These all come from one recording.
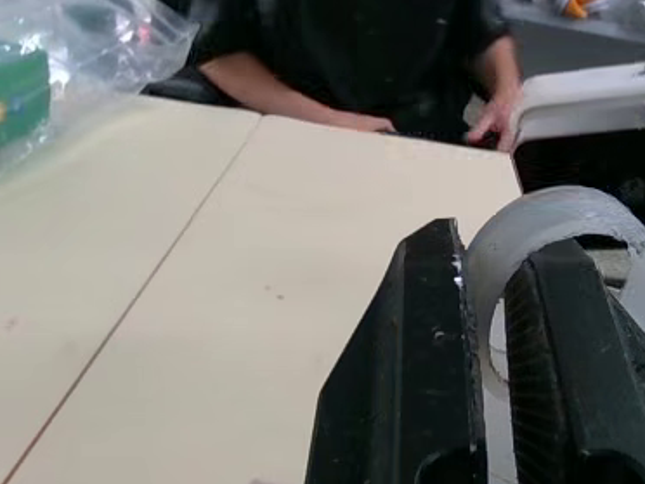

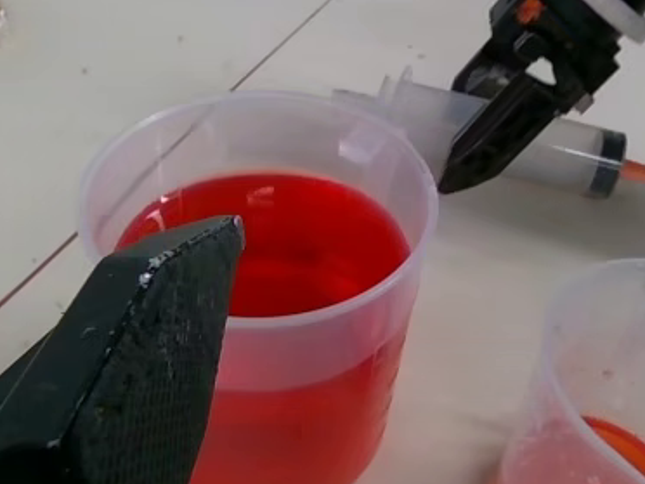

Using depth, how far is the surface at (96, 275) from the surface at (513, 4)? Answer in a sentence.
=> The 3D distance between the surface at (96, 275) and the surface at (513, 4) comes to 24.5 centimetres.
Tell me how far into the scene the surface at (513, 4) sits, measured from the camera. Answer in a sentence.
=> Measured from the camera, the surface at (513, 4) is 27.4 centimetres away.
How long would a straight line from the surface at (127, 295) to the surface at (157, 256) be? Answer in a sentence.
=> distance from the surface at (127, 295) to the surface at (157, 256) is roughly 0.8 centimetres
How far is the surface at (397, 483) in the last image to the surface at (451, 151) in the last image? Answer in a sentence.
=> Measured in 3D, the distance from the surface at (397, 483) in the last image to the surface at (451, 151) in the last image is 14.5 centimetres.
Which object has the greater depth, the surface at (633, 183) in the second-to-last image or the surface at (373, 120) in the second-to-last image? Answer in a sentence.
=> Comparing how far the surface at (633, 183) in the second-to-last image and the surface at (373, 120) in the second-to-last image are from the camera, the farther is the surface at (373, 120) in the second-to-last image.
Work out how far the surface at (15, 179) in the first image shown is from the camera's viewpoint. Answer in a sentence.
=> Looking through the camera, the surface at (15, 179) in the first image shown is about 53.0 centimetres away.
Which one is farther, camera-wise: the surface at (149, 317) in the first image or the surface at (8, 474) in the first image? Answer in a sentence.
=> Of the surface at (149, 317) in the first image and the surface at (8, 474) in the first image, the one with the larger depth is the surface at (149, 317) in the first image.
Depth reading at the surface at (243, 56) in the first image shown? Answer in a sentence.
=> The camera is separated from the surface at (243, 56) in the first image shown by 92.7 centimetres.
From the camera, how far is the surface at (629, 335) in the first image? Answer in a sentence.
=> The distance from the camera to the surface at (629, 335) in the first image comes out to 7.0 centimetres.
